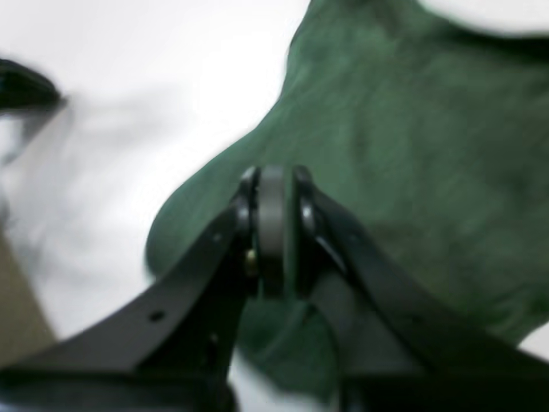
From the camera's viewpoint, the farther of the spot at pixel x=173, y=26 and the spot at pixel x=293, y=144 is the spot at pixel x=173, y=26.
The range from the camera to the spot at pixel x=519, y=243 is 161 millimeters.
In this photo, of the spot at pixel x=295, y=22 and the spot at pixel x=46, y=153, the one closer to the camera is the spot at pixel x=295, y=22.
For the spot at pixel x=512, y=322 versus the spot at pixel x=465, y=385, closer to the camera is the spot at pixel x=465, y=385.
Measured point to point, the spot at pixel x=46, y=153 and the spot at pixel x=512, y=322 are 330 millimeters apart.
